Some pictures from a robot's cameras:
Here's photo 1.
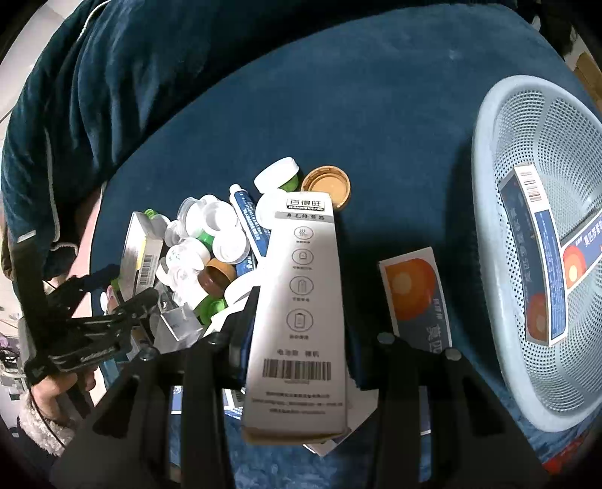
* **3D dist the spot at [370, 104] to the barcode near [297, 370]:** 23.7 centimetres.
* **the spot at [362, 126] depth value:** 19.7 centimetres.
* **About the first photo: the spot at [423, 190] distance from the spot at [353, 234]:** 7.0 centimetres.
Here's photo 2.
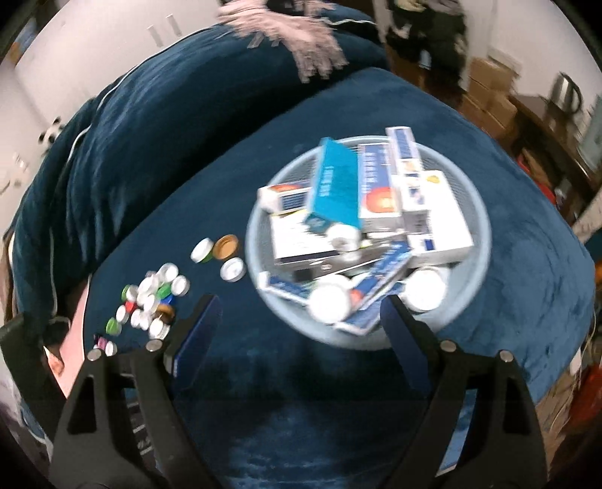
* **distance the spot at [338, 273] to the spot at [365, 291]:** 3.3 centimetres.
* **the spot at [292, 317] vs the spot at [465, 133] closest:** The spot at [292, 317].
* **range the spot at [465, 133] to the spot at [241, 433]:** 60.6 centimetres.
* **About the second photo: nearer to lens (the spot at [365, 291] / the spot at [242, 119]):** The spot at [365, 291].
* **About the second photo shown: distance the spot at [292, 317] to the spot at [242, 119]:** 45.6 centimetres.
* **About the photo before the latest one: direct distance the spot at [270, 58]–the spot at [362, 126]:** 20.8 centimetres.
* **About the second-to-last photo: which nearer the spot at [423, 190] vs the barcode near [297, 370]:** The barcode near [297, 370].
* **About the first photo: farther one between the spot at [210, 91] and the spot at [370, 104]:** The spot at [210, 91].
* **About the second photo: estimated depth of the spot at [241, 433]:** 19.3 centimetres.
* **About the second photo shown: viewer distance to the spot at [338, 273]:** 21.5 centimetres.
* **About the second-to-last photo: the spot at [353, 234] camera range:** 17.7 centimetres.
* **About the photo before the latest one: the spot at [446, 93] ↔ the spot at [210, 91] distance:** 33.1 centimetres.
